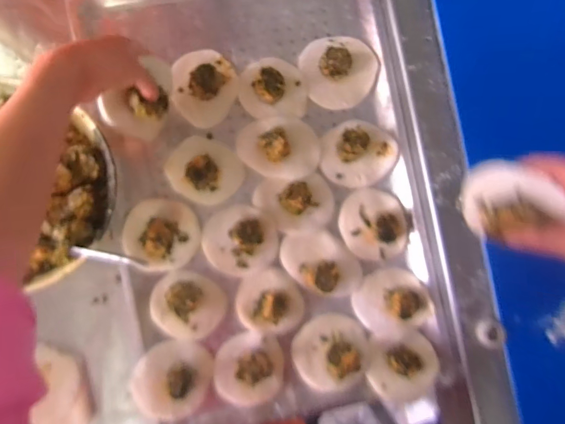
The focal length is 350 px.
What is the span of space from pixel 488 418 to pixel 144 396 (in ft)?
1.400

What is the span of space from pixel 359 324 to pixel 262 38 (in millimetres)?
396

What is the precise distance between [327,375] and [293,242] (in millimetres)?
175

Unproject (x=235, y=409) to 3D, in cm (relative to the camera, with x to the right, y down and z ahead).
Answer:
(-5.9, 24.6, 44.2)

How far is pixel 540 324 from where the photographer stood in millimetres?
471

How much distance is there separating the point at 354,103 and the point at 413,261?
0.733 feet

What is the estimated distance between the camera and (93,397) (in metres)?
0.443

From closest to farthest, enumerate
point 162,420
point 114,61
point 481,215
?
point 114,61
point 481,215
point 162,420

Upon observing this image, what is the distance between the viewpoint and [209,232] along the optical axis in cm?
44.6

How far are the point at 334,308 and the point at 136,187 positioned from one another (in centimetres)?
29.5

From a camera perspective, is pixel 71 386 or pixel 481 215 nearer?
pixel 481 215

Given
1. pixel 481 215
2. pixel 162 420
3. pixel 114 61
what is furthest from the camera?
pixel 162 420

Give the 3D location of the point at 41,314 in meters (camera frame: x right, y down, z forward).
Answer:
(-0.279, 0.119, 0.409)

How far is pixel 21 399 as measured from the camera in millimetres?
182

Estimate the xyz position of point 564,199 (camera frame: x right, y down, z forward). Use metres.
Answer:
(0.222, -0.010, 0.279)

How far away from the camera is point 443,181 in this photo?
0.444 meters

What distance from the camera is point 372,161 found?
46.7 centimetres

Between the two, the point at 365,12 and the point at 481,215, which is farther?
the point at 365,12

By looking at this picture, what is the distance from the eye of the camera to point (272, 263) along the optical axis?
456mm

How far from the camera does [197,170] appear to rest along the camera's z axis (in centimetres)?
42.1

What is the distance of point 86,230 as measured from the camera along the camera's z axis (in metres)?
0.356

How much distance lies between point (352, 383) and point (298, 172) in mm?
280

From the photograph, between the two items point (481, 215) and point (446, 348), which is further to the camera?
point (446, 348)
